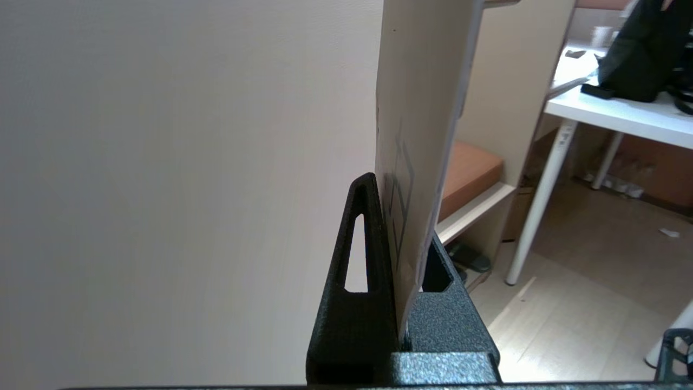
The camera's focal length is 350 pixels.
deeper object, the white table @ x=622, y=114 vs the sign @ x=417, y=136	the white table
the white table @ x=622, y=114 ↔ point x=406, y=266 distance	105.4 cm
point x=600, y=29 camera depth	136.6 cm
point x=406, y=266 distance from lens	8.2 cm
